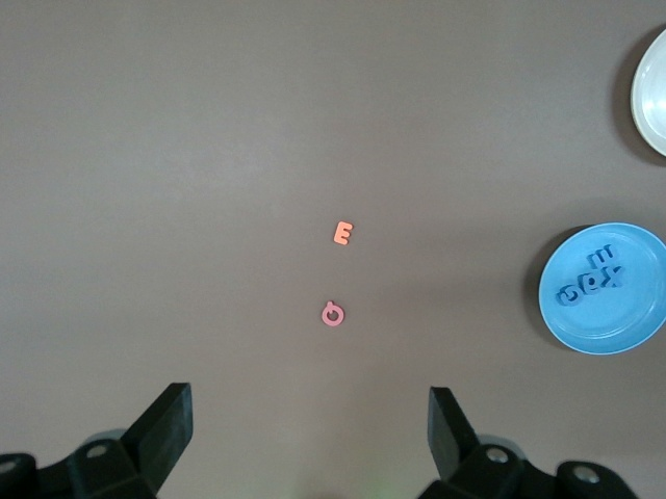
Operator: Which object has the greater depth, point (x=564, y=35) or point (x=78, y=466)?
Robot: Point (x=564, y=35)
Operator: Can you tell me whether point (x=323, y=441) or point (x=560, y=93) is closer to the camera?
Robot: Point (x=560, y=93)
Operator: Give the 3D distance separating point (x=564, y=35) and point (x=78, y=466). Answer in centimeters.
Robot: 69.0 cm
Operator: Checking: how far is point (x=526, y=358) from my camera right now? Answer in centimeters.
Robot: 62.8 cm
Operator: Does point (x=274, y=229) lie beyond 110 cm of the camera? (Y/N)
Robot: N
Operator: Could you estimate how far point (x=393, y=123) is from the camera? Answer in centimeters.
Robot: 57.6 cm
